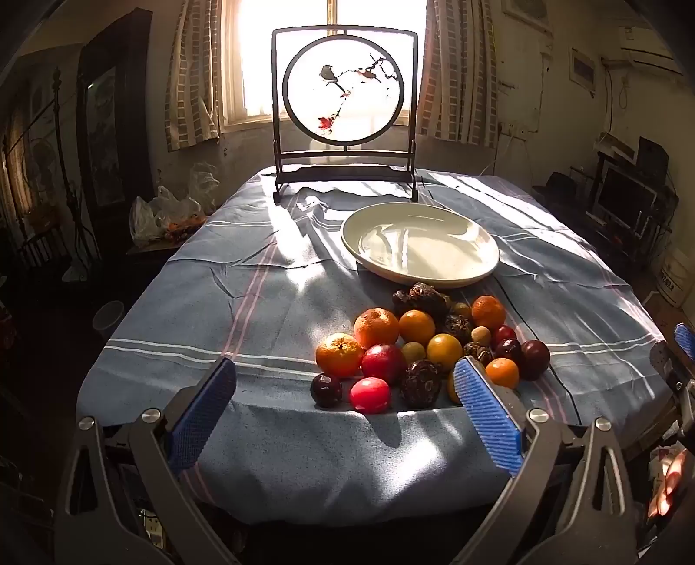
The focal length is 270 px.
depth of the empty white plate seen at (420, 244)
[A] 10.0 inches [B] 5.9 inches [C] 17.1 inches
[C] 17.1 inches
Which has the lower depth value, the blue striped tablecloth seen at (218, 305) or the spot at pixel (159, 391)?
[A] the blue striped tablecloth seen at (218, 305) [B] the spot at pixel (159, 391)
[B] the spot at pixel (159, 391)
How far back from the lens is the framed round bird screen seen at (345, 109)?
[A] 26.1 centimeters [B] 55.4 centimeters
[B] 55.4 centimeters
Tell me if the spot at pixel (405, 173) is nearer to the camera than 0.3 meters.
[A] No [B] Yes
[A] No
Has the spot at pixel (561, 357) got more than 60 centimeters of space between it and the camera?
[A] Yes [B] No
[B] No
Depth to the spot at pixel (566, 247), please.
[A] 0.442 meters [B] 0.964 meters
[A] 0.442 meters
